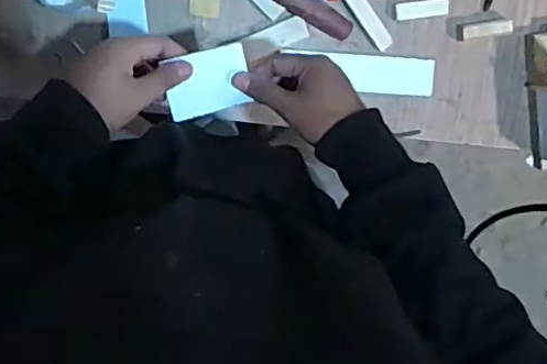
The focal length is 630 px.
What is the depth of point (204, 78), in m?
0.562
